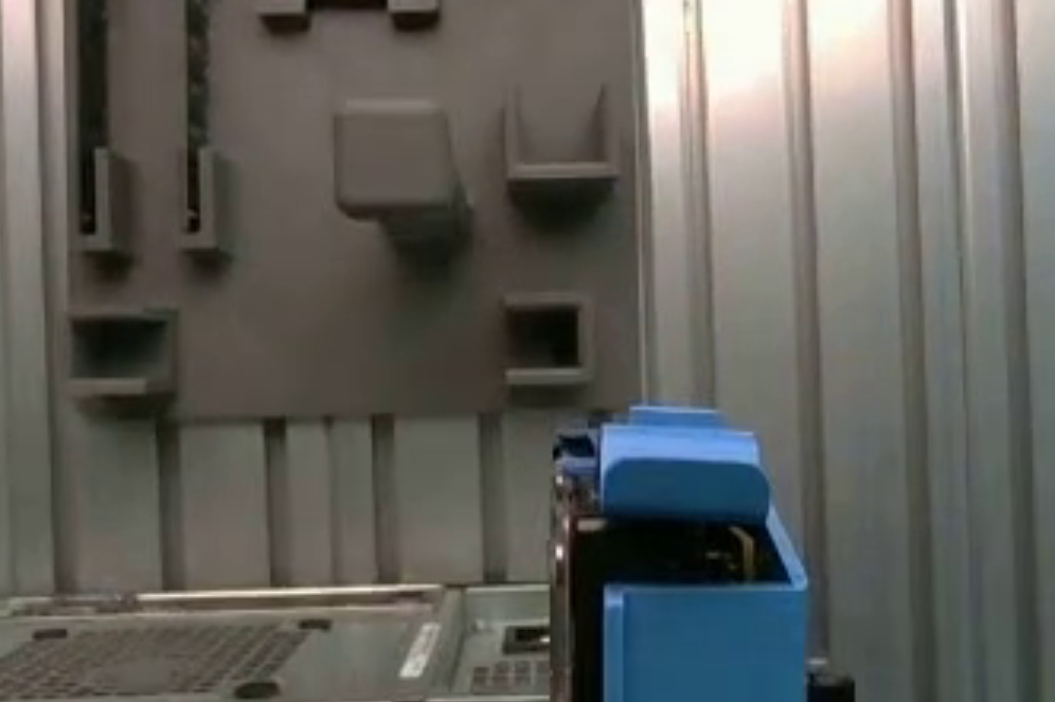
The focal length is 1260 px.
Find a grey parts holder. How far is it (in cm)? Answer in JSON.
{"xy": [354, 36], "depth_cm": 45.6}
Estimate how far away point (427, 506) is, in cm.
46.5
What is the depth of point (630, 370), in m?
0.464
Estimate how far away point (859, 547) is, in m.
0.471
